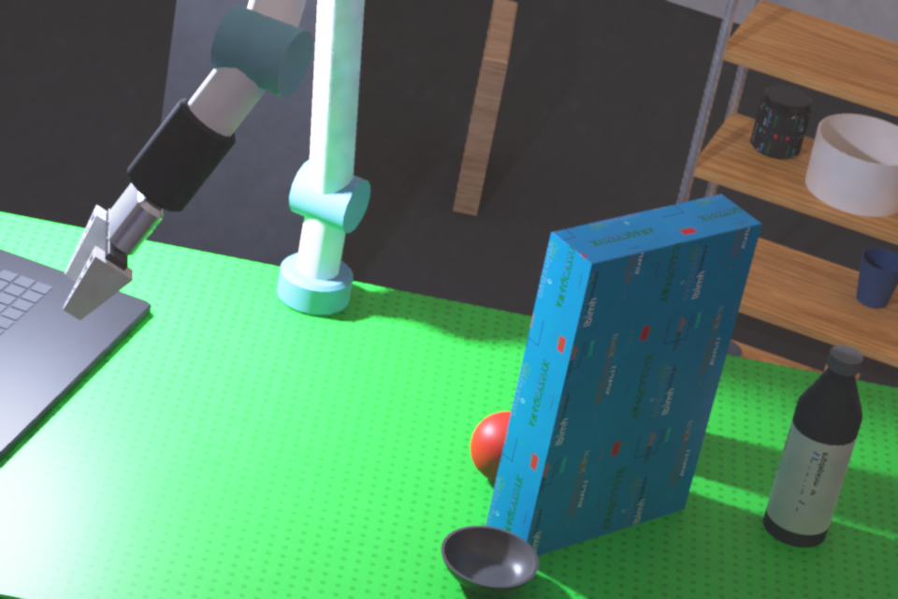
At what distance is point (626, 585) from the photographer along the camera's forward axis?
7.334 feet

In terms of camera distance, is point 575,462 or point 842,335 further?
point 842,335

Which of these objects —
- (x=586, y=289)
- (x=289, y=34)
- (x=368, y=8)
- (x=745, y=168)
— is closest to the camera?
(x=289, y=34)

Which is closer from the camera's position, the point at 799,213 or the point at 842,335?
the point at 842,335

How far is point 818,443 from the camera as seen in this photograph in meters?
2.272

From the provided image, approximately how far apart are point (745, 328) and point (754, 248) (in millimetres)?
2332

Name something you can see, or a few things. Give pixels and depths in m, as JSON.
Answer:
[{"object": "bottle", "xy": [817, 454], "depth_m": 2.278}, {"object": "bowl", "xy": [489, 559], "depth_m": 2.226}]

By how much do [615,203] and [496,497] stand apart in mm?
2624

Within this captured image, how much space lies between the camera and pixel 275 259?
13.052 ft

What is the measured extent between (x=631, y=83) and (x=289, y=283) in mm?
2869

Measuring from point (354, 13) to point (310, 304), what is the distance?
1.094 feet

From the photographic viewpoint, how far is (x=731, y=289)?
2.215m

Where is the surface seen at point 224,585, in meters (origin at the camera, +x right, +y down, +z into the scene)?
(-0.190, 0.242, 2.138)

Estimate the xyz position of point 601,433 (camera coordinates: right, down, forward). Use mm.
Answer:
(134, 118, 2211)

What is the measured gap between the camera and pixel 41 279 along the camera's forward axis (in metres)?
2.476

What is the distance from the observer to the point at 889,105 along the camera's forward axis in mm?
3888

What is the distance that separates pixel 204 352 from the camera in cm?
243.7

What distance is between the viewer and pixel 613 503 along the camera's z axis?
7.467ft
